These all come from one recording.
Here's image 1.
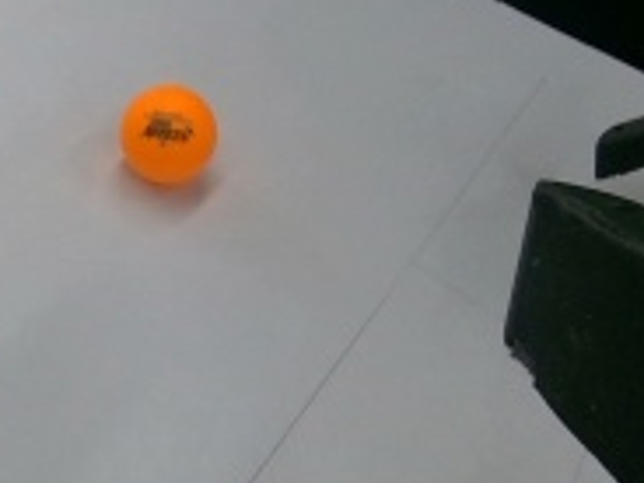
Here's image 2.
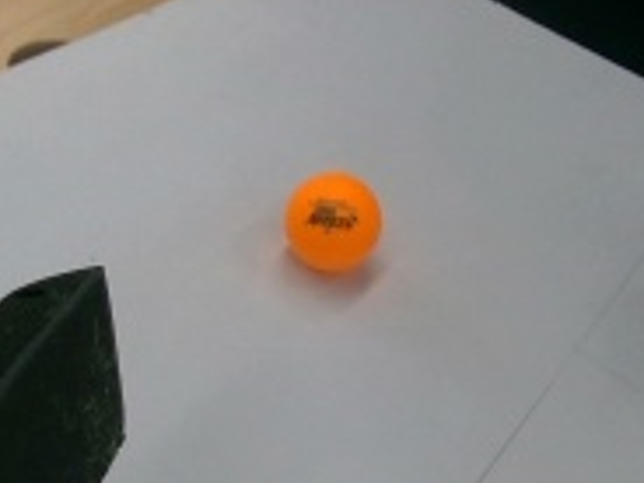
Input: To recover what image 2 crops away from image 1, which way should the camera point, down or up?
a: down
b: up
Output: a
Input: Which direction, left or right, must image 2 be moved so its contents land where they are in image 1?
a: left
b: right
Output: a
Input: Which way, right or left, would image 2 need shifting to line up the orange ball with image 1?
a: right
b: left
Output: b
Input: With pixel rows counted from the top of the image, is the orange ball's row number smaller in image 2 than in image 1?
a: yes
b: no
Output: b
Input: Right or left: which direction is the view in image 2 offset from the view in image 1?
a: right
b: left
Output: b
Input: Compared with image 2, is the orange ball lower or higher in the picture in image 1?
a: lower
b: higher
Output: b
